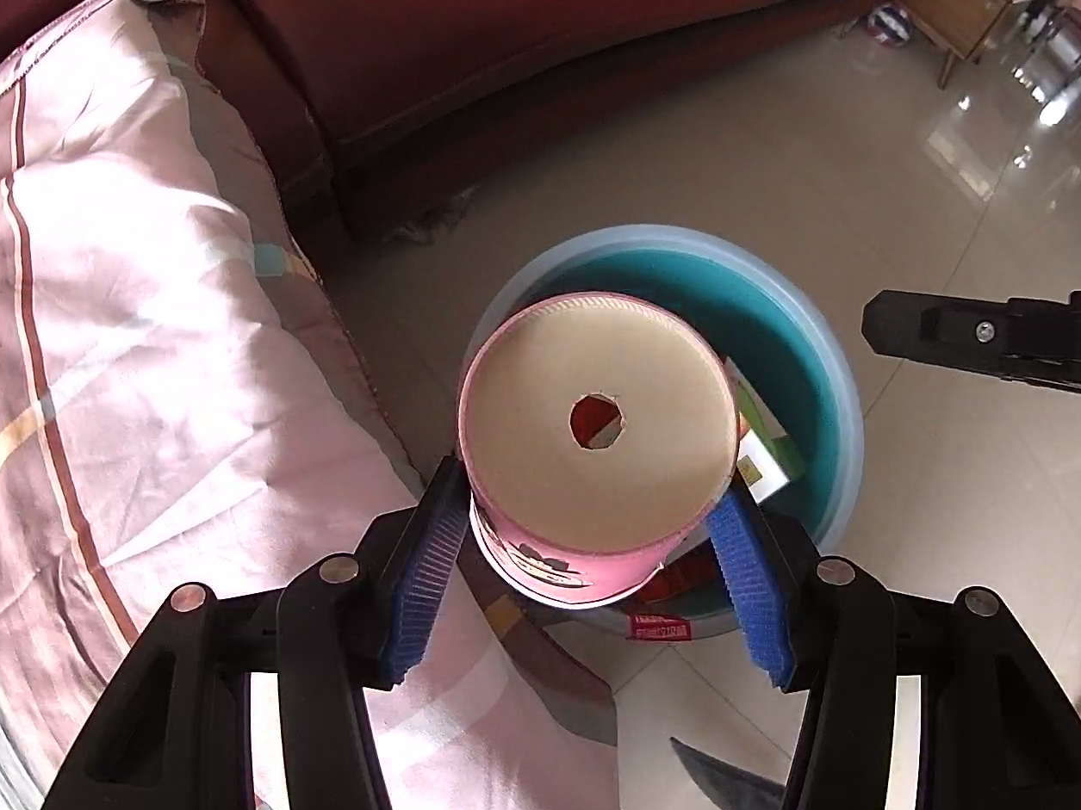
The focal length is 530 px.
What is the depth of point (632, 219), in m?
0.850
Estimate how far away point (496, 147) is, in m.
0.631
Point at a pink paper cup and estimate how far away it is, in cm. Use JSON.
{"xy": [595, 443], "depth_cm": 10.0}
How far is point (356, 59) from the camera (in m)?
0.395
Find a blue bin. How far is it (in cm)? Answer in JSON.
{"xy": [845, 400], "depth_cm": 29.0}
